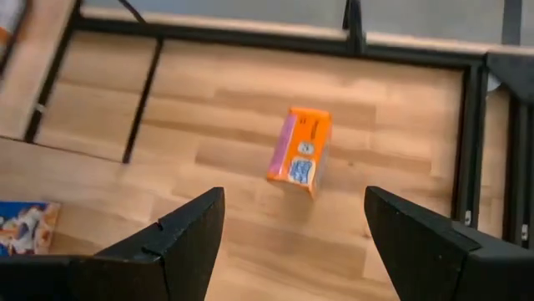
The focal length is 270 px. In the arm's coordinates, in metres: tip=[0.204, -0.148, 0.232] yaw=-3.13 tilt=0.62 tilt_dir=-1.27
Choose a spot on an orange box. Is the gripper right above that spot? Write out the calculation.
Orange box: at (299, 150)
Going straight down, the gripper lands at: (318, 209)
Gap right in the picture ≈ -0.010 m
Gap up in the picture ≈ 0.047 m
Picture right, in the arm's axes = (cos(yaw), sin(yaw)) = (cos(-3.13), sin(-3.13)) = (-1.000, -0.012)
Picture up, in the arm's axes = (-sin(yaw), cos(yaw)) = (0.012, -1.000)
Move = gap right · picture right + gap up · picture up = -0.010 · (-1.000, -0.012) + 0.047 · (0.012, -1.000) = (0.011, -0.047) m
New position = tip + move = (0.204, -0.148) + (0.011, -0.047) = (0.215, -0.195) m
Distance to move = √(0.011² + (-0.047)²) = 0.048 m
Lined up (within 0.02 m)? 0.048 ≥ 0.02, so no
